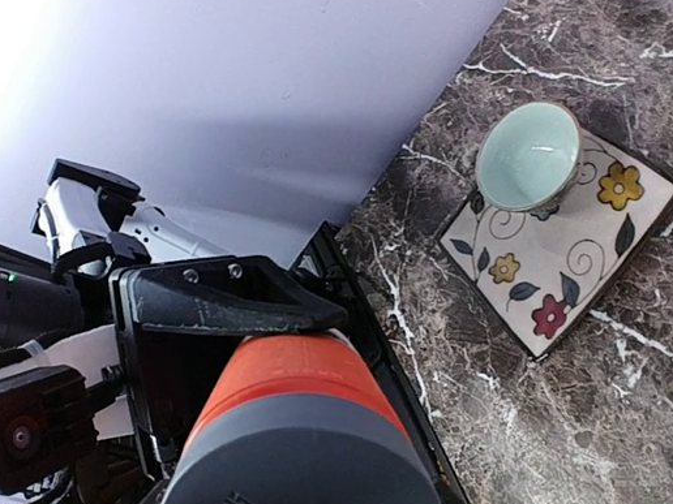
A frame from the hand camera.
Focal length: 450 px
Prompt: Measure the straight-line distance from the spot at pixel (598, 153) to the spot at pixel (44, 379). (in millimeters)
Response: Roughly 469 mm in a straight line.

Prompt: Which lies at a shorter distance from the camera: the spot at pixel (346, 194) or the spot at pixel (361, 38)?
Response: The spot at pixel (361, 38) is nearer.

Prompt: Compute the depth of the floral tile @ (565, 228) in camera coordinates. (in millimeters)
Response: Around 401 mm.

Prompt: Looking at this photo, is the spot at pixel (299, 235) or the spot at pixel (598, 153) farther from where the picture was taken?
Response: Probably the spot at pixel (299, 235).

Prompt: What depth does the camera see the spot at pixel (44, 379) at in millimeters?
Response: 124 mm.

